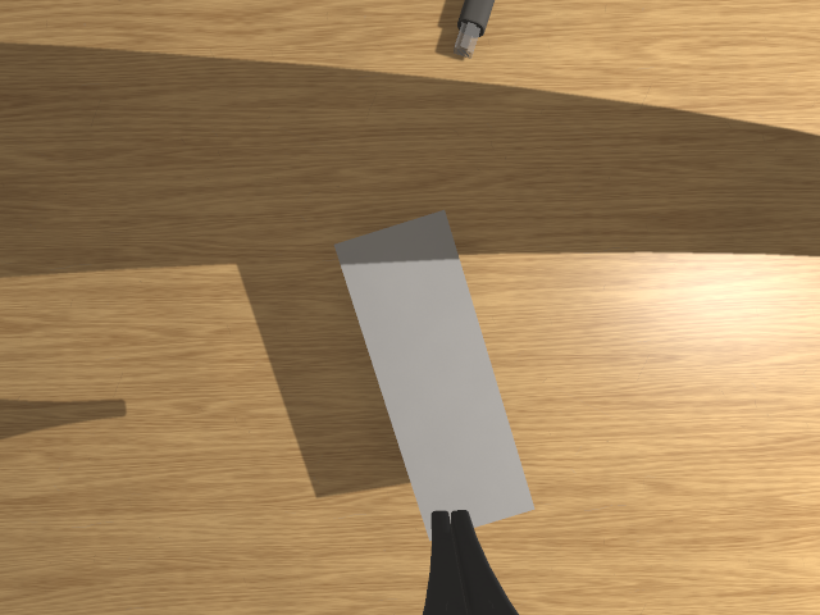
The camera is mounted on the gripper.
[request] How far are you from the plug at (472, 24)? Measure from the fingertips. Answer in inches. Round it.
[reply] ~10 inches
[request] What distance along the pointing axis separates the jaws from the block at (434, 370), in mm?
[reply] ~85 millimeters
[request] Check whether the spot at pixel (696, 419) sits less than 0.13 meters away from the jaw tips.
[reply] No
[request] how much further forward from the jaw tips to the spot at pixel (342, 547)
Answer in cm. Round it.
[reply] ~14 centimeters
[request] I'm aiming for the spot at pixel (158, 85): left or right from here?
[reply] Left
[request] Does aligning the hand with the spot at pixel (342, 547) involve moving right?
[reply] No
